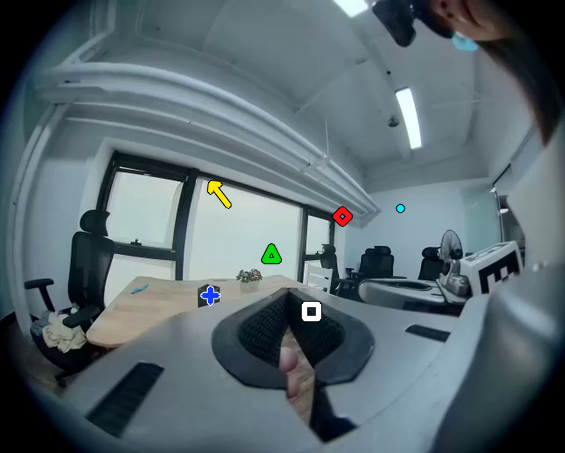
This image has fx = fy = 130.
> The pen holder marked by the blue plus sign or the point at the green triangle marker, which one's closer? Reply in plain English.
It looks like the pen holder marked by the blue plus sign is nearer.
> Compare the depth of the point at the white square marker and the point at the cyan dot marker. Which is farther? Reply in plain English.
The point at the cyan dot marker is the farther one.
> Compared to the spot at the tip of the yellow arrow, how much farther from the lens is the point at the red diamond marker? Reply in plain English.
The point at the red diamond marker sits 4.1 ft further back.
